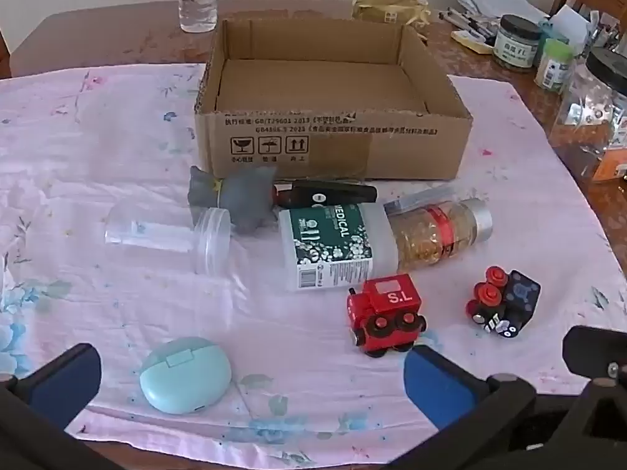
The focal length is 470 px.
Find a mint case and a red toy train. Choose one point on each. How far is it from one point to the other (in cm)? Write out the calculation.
Mint case: pixel (184, 374), depth ~ 28.3 cm
Red toy train: pixel (384, 315), depth ~ 30.6 cm
Gap across the image ~ 13.7 cm
Depth gap = 30.6 - 28.3 = 2.3 cm
Straight-line distance = sqrt(gap across the image**2 + depth gap**2) = sqrt(13.7**2 + 2.3**2) = 13.9 cm
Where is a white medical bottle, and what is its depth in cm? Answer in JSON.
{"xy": [331, 243], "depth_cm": 32.9}
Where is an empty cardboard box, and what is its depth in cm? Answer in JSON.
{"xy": [325, 131], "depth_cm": 39.1}
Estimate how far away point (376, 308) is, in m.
0.31
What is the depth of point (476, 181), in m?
0.44
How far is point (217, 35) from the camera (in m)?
0.51
